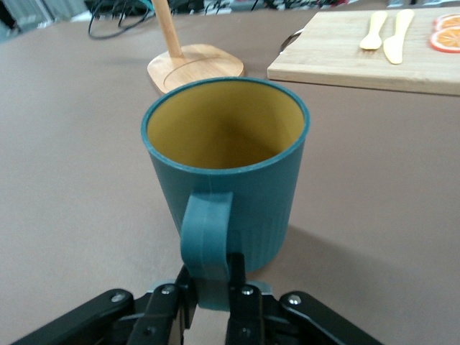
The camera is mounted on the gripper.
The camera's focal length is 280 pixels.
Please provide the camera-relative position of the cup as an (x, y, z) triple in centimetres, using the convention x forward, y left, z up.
(17.2, 0.5, 2.3)

